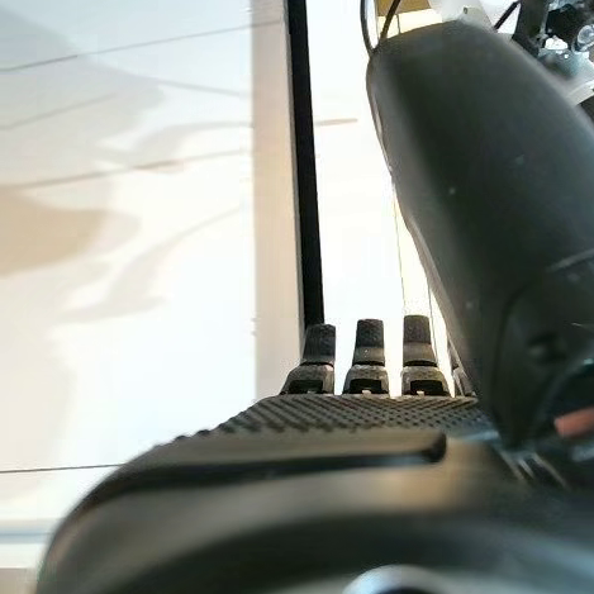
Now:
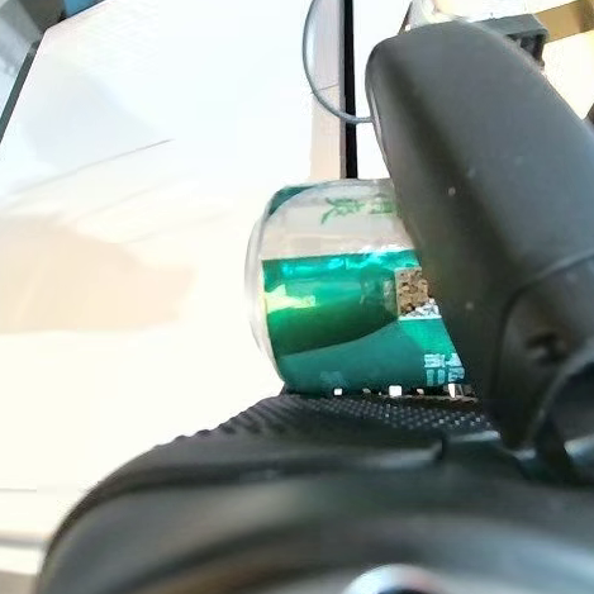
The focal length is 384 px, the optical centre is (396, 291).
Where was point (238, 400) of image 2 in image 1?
[184, 377]
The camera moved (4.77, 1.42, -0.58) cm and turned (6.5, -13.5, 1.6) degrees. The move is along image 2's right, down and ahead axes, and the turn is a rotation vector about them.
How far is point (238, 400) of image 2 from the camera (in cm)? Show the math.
In image 1: (184, 377)
Lens distortion: small
With the camera's turn undone = (184, 377) rotated by (-6.5, 13.5, -1.6) degrees = (289, 418)
Shift in x = 289 − 238 = 51 px
Pixels from centre = 289 − 396 = -107 px
Depth = (focal length × move right − pixels from centre × move ahead) / shift = (384 × 4.77 − (-107) × (-0.58)) / 51 = (1831.68 − 62.06) / 51 = 1769.62 / 51 = 34.7 cm
